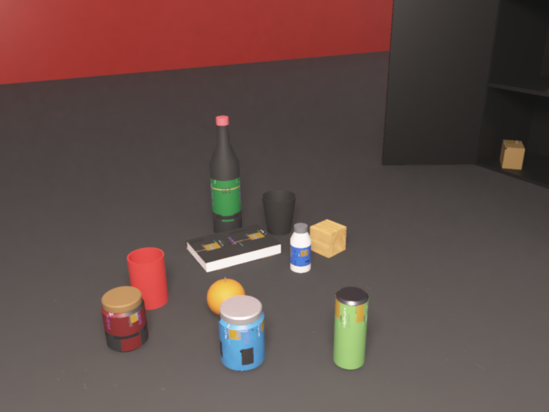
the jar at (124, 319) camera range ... 89.6 cm.
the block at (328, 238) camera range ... 122.3 cm.
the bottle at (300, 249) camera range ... 115.5 cm.
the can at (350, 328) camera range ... 84.0 cm.
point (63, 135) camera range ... 231.9 cm.
